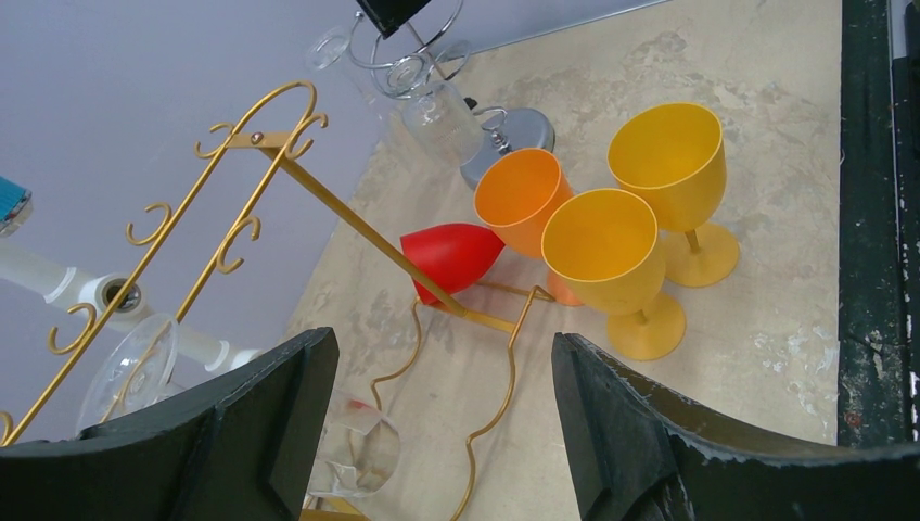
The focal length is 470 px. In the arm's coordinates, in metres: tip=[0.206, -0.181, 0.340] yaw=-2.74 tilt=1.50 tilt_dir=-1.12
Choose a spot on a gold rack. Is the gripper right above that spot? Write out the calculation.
Gold rack: pixel (276, 143)
Going straight down, the gripper lands at: (663, 503)
Gap right in the image ~ -0.127 m
Gap up in the image ~ 0.168 m
Image right, in the arm's axes = (cos(yaw), sin(yaw)) = (cos(-2.74), sin(-2.74)) = (-0.920, -0.391)
Image up, in the arm's axes = (-sin(yaw), cos(yaw)) = (0.391, -0.920)
Move = gap right * image right + gap up * image up = -0.127 * (-0.920, -0.391) + 0.168 * (0.391, -0.920) = (0.183, -0.105) m
Goal = tip + move = (0.206, -0.181) + (0.183, -0.105) = (0.389, -0.286) m
Distance to move = sqrt(0.183**2 + (-0.105)**2) = 0.211 m
Lined up (within 0.02 m)? 0.211 >= 0.02, so no
